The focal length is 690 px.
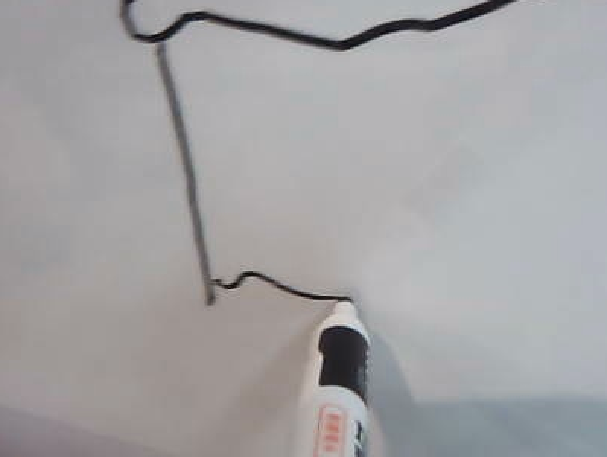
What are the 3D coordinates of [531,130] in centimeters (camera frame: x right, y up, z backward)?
(4.7, 2.0, -14.1)

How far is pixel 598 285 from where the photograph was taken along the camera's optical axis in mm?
155

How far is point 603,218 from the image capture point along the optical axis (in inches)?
5.70

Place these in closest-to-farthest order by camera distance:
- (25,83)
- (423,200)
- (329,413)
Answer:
(329,413) → (423,200) → (25,83)

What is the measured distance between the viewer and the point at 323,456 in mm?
113

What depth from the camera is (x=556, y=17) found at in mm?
126

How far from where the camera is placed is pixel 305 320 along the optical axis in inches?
8.23

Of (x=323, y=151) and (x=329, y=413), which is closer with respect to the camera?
(x=329, y=413)

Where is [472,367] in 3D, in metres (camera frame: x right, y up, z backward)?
(0.047, -0.039, -0.189)

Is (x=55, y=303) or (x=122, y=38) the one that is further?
(x=55, y=303)

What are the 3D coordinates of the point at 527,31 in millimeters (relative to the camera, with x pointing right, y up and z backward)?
(42, 37, -130)

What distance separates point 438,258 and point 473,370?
0.130 ft

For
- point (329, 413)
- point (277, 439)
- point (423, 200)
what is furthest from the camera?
point (277, 439)

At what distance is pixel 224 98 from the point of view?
17.3 cm

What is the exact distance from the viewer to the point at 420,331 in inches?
7.47

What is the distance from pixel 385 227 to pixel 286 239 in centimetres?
3.2

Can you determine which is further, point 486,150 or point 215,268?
point 215,268

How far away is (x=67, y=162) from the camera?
21.4cm

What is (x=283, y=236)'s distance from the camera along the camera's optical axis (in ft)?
0.63

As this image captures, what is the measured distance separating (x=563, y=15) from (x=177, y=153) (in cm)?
10.7

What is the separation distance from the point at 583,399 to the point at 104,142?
0.490 ft

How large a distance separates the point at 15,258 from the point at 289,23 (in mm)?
155

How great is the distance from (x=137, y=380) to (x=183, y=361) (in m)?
0.03
